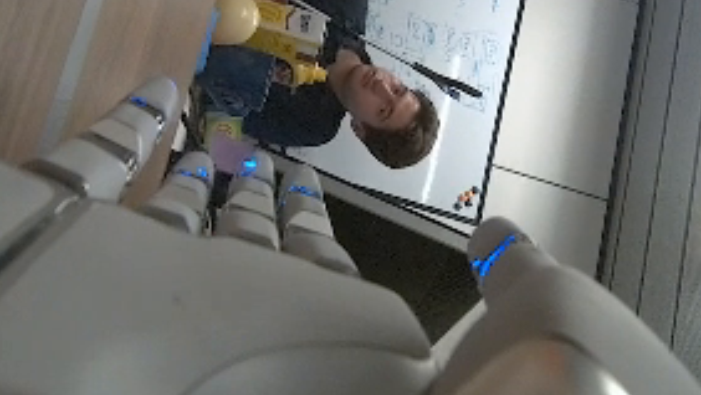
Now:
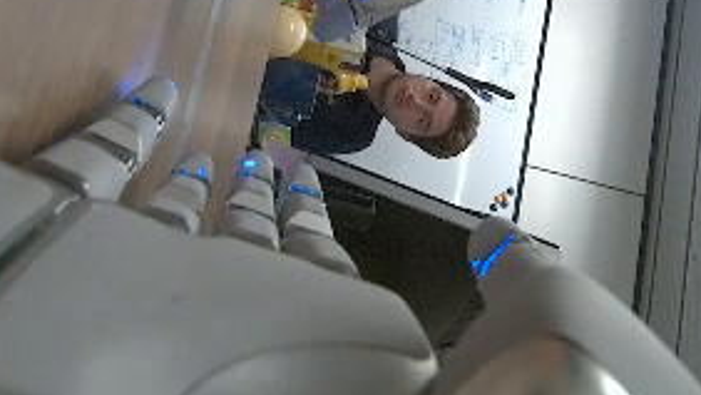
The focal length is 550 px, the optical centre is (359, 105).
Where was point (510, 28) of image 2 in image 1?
[482, 26]
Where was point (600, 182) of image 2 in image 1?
[564, 185]
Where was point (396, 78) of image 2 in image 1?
[357, 70]
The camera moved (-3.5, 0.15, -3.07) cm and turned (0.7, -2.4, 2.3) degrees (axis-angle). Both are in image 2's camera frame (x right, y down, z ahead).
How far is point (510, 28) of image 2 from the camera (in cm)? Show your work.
Same point in image 1: (482, 26)
Lens distortion: small
With the camera's turn undone = (482, 26) rotated by (-0.7, 2.4, -2.3) degrees = (503, 27)
Shift in x = 503 - 510 = -7 px, too small to triangulate
Depth ≈ 220.4 cm
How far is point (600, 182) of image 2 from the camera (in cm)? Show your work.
Same point in image 1: (564, 185)
Lens distortion: small
With the camera's turn undone = (564, 185) rotated by (-0.7, 2.4, -2.3) degrees = (594, 184)
Shift in x = 594 - 600 = -6 px, too small to triangulate
Depth ≈ 237.5 cm
